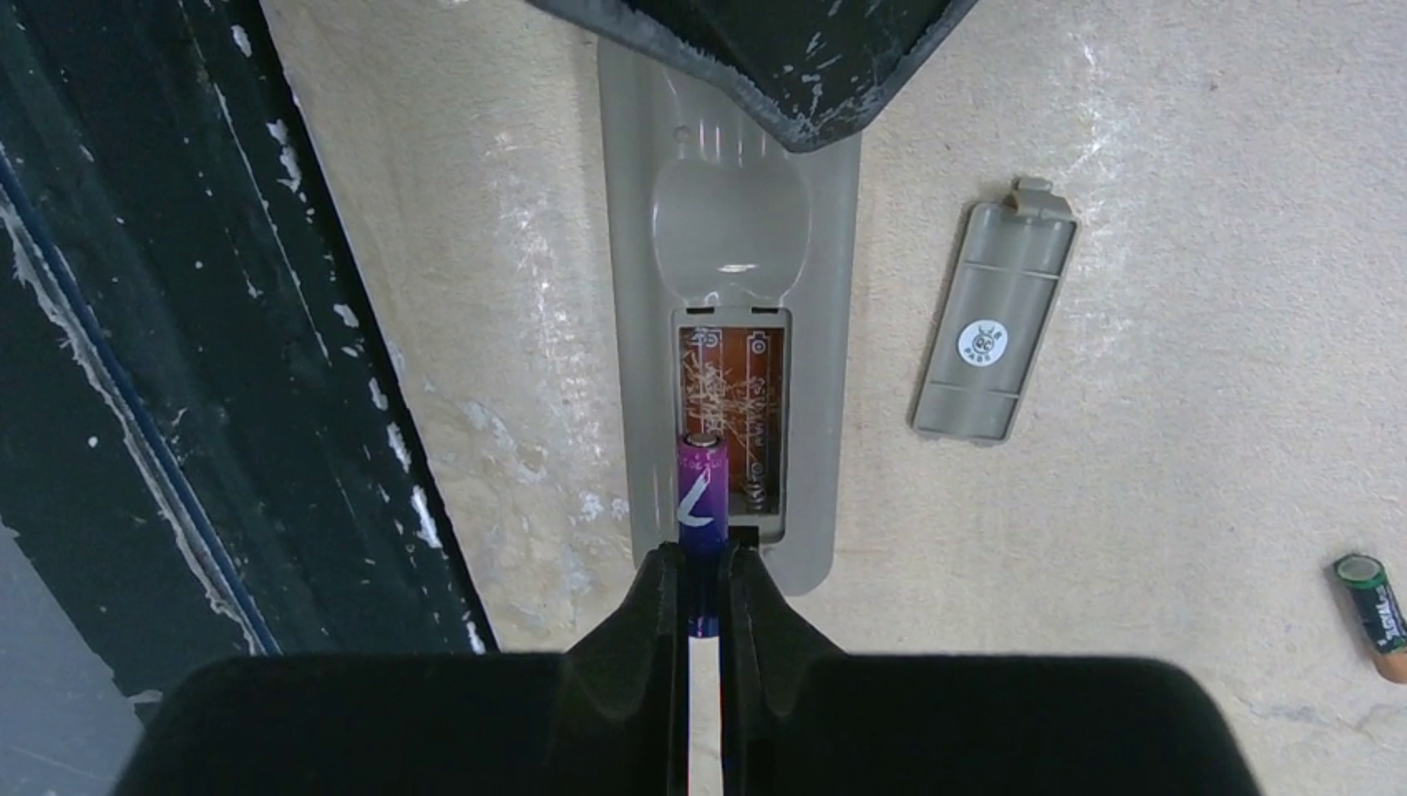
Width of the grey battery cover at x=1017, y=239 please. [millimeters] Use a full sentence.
Width-wise, the grey battery cover at x=1017, y=239 comes in at 24 mm.
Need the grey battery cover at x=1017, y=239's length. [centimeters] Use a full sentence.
Measured end to end, the grey battery cover at x=1017, y=239 is approximately 6.1 cm.
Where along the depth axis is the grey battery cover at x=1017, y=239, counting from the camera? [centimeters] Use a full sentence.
Measured from the camera, the grey battery cover at x=1017, y=239 is 15.5 cm away.
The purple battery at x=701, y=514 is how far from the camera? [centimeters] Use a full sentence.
From the lens, the purple battery at x=701, y=514 is about 14.1 cm away.
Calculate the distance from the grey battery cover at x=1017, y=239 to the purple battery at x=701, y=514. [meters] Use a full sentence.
The grey battery cover at x=1017, y=239 and the purple battery at x=701, y=514 sit about 0.090 m from each other.
